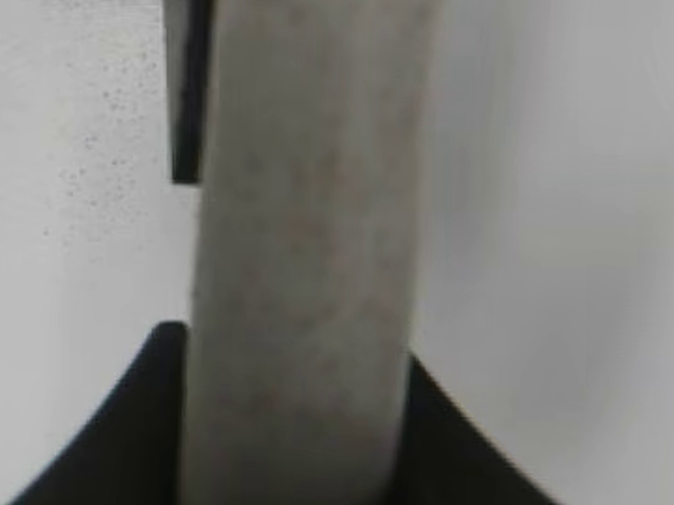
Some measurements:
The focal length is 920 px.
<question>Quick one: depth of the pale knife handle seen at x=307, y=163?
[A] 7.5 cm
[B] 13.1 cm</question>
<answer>A</answer>
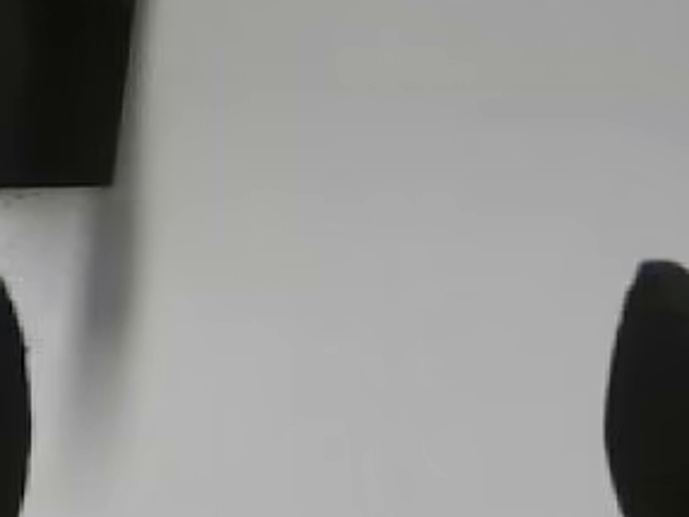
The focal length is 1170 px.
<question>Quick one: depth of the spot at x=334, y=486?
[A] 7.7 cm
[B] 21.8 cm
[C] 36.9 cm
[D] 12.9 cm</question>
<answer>C</answer>
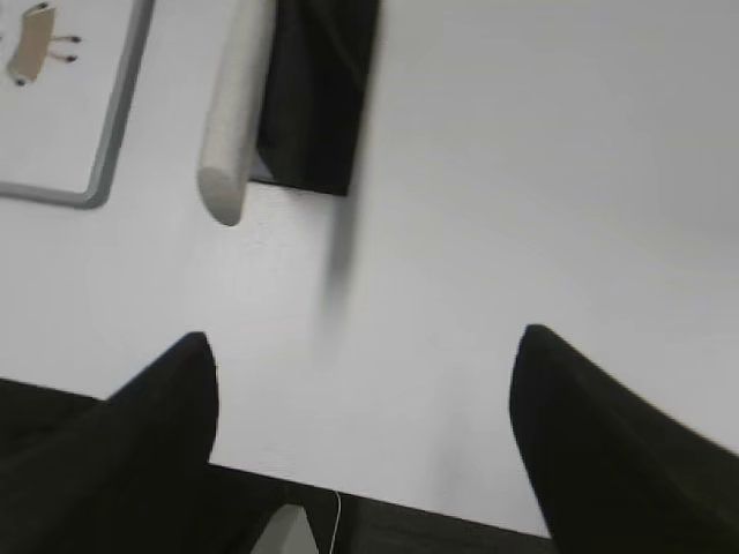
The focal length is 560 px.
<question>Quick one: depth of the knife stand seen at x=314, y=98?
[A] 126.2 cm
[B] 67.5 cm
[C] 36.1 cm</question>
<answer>C</answer>
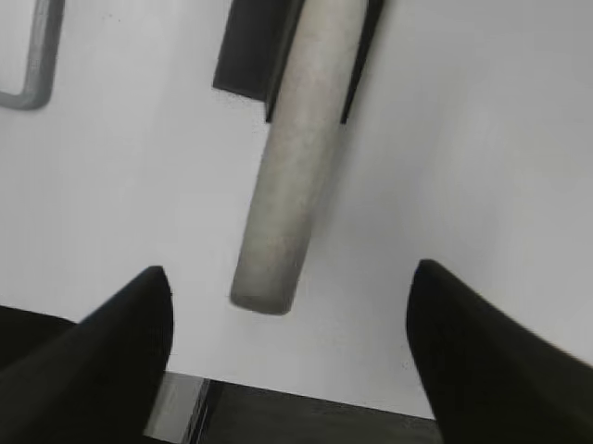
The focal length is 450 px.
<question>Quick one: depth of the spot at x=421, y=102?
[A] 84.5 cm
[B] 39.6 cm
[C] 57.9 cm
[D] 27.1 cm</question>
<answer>D</answer>
